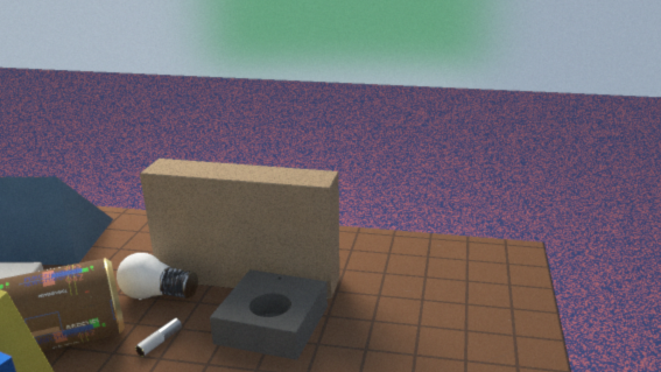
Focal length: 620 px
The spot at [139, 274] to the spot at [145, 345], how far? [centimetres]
7.9 centimetres
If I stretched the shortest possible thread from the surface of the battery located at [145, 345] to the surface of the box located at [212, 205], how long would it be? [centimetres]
6.8 centimetres
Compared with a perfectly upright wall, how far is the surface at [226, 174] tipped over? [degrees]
89°
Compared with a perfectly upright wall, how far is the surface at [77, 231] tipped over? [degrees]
0°
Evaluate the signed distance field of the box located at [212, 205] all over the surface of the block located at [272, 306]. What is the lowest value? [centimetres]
0.6 centimetres
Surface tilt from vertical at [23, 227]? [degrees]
0°
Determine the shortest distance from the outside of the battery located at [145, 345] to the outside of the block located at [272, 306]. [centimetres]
3.5 centimetres
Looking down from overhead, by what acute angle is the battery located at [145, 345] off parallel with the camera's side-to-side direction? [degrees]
58°
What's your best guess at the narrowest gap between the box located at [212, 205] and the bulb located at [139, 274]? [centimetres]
0.5 centimetres
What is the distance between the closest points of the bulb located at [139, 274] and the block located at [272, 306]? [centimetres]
4.4 centimetres
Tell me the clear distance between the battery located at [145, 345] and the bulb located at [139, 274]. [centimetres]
2.6 centimetres
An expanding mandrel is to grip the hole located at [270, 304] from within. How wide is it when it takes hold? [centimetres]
3.6 centimetres
